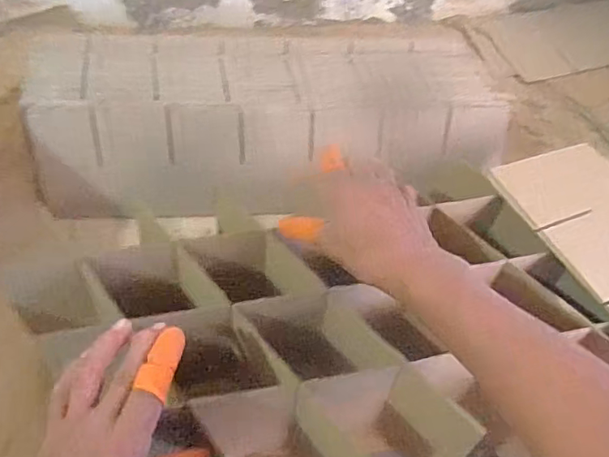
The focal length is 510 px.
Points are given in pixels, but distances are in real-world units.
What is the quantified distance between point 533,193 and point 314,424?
349mm

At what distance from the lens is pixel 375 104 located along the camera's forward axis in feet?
2.027

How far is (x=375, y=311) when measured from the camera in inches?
16.54

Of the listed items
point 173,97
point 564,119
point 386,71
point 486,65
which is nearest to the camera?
point 173,97

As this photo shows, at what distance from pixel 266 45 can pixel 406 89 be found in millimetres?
185

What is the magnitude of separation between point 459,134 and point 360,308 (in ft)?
0.971

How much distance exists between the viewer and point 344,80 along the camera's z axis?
62.8cm

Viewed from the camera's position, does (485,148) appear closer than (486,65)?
Yes

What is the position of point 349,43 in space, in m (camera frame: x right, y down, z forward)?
(0.059, -0.242, 0.670)

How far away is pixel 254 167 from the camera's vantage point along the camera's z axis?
0.618 meters

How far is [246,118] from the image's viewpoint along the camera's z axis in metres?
0.590

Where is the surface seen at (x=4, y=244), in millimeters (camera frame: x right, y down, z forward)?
(-368, 20, 615)

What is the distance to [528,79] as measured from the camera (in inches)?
33.75

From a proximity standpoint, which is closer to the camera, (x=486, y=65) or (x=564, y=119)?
(x=564, y=119)

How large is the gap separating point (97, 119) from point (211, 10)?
40.7 centimetres

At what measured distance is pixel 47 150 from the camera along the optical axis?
0.571 meters

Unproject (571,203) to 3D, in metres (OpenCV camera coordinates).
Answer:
(0.285, -0.027, 0.557)

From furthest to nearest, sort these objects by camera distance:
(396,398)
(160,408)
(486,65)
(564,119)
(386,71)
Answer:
(486,65), (564,119), (386,71), (396,398), (160,408)

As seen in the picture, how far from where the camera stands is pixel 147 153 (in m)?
0.592

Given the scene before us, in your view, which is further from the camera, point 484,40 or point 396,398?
point 484,40

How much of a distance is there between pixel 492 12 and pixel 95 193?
789 mm

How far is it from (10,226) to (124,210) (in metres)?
0.159

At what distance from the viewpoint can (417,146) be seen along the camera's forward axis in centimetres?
62.3
